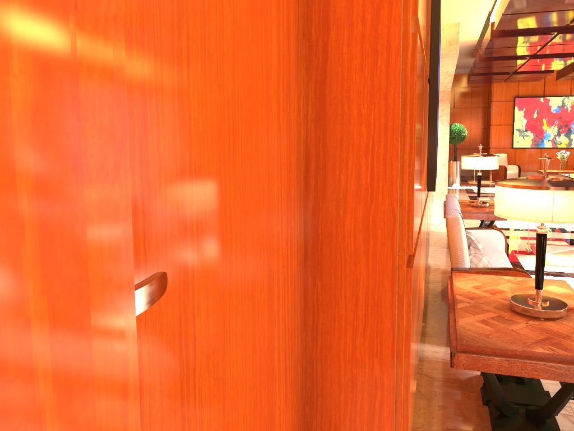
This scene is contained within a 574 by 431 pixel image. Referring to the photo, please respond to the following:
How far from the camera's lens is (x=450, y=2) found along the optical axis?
9.89 meters

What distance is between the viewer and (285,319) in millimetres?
1569

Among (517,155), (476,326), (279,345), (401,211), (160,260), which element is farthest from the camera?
(517,155)

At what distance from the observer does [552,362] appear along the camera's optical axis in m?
2.04

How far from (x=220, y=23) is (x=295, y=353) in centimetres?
112

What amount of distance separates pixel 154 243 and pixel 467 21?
1222 centimetres

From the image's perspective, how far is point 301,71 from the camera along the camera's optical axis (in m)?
1.67

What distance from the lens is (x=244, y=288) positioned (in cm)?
122

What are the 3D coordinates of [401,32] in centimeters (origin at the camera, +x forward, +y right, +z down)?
(161, 37, -53)

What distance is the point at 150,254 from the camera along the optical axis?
2.68 feet

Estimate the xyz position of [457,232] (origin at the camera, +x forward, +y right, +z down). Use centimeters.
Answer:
(356, 122, 26)

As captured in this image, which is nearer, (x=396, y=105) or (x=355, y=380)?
(x=396, y=105)

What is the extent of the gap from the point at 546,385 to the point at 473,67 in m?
12.1

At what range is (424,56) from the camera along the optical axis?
95.6 inches

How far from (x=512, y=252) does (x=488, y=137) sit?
14.0m

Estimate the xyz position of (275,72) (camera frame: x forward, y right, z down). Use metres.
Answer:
(1.41, -0.03, -0.35)

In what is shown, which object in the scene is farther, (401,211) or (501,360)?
(501,360)

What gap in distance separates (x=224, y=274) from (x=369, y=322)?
2.60 ft

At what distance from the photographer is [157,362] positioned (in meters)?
0.85

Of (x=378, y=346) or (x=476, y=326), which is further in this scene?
(x=476, y=326)

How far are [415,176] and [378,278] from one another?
0.39 m

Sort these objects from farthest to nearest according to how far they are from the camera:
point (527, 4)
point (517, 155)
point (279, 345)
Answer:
point (517, 155)
point (527, 4)
point (279, 345)

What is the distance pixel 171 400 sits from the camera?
899 mm
